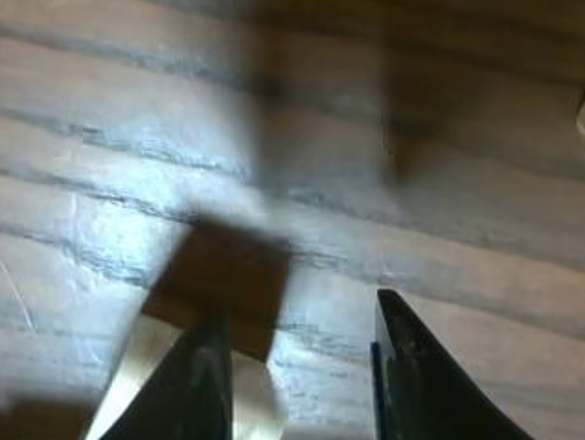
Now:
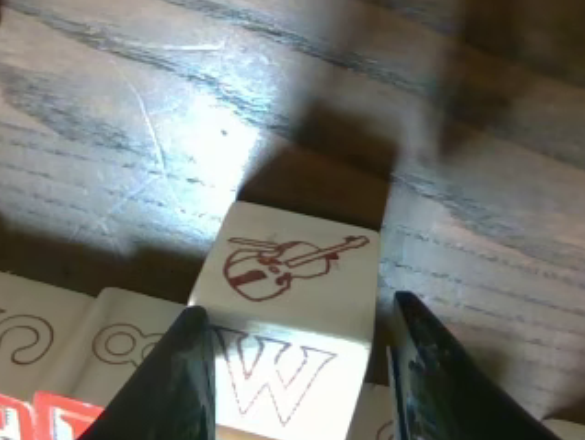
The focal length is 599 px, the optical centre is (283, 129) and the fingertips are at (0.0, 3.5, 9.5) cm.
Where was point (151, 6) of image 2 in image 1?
[5, 184]
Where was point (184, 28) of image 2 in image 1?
[38, 201]
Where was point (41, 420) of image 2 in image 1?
out of view
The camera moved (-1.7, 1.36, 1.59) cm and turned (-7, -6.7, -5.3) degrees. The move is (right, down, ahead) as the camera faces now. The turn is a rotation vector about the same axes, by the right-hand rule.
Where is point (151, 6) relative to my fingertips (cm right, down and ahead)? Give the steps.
Same point in image 1: (5, 184)
Lens distortion: small
Without the rotation = (5, 184) rotated by (7, 6.7, 5.3) degrees = (86, 88)
Shift in y = 88 - 6 = 82 px
Pixels from centre = 88 - 129 = -41 px
Depth = (focal length * move down - pixels from centre * move ahead) / shift = (599 * 1.36 - (-41) * 1.59) / 82 = (814.64 - (-65.19)) / 82 = 879.83 / 82 = 10.7 cm
Right of the camera = (x - centre x) * depth / focal length = (151 - 283) * 10.7 / 599 = -2.4 cm
Down from the camera = (y - centre y) * depth / focal length = (6 - 129) * 10.7 / 599 = -2.2 cm
From the fingertips = (right, down, depth) - fingertips = (-2.4, -2.2, 10.7) - (0.0, 3.5, 9.5) = (-2.4, -5.7, 1.2) cm
Between the fingers? no
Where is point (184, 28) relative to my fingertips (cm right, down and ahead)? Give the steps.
Same point in image 1: (38, 201)
Lens distortion: small
Without the rotation = (38, 201) rotated by (7, 6.7, 5.3) degrees = (115, 107)
Shift in y = 107 - 28 = 79 px
Pixels from centre = 107 - 129 = -22 px
Depth = (focal length * move down - pixels from centre * move ahead) / shift = (599 * 1.36 - (-22) * 1.59) / 79 = (814.64 - (-34.98)) / 79 = 849.62 / 79 = 10.8 cm
Right of the camera = (x - centre x) * depth / focal length = (184 - 283) * 10.8 / 599 = -1.8 cm
Down from the camera = (y - centre y) * depth / focal length = (28 - 129) * 10.8 / 599 = -1.8 cm
From the fingertips = (right, down, depth) - fingertips = (-1.8, -1.8, 10.8) - (0.0, 3.5, 9.5) = (-1.8, -5.3, 1.3) cm
Between the fingers? no
